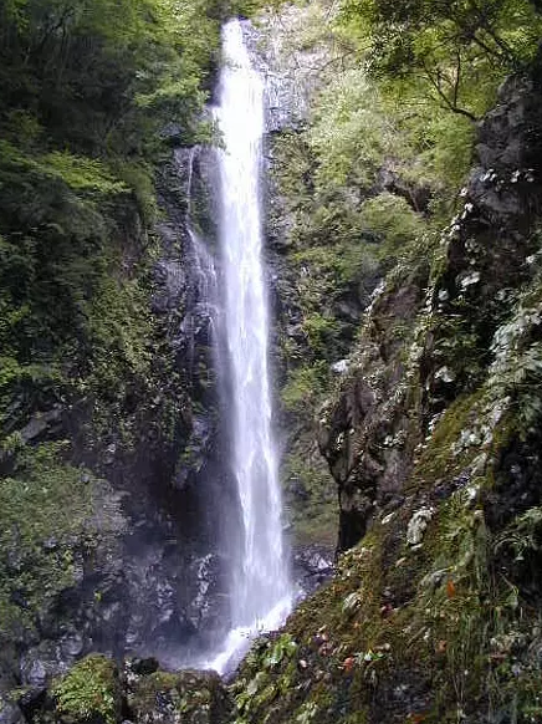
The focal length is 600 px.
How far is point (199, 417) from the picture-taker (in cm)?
1250

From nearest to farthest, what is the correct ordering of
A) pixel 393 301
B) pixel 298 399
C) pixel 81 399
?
pixel 393 301
pixel 81 399
pixel 298 399

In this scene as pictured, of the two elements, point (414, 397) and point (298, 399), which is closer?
point (414, 397)

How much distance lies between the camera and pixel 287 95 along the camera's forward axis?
18.2 m

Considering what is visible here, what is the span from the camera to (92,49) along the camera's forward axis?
1051 cm

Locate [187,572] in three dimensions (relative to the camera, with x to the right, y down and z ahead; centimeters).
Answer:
(-154, 387, 1090)

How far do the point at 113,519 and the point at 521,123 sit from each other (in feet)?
24.9

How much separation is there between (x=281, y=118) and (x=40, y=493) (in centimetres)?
1341

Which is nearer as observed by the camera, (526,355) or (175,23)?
(526,355)

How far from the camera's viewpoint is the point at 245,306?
14463 millimetres

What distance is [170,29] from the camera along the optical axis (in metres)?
11.0

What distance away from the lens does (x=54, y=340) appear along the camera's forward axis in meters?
9.46

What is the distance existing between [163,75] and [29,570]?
8536 mm

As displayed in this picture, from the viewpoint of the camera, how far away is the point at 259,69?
60.3ft

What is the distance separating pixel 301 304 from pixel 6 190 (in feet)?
27.5

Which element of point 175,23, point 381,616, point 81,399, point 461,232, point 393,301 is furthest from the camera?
point 175,23

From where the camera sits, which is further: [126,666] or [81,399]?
[81,399]

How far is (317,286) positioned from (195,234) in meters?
3.55

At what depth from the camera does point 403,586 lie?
2.49 m

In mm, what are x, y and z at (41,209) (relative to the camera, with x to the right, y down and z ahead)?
(-3432, -2275, 8998)

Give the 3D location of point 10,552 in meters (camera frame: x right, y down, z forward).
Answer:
(-3.37, 2.47, 7.65)

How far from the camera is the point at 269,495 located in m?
13.1

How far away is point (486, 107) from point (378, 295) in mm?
2659
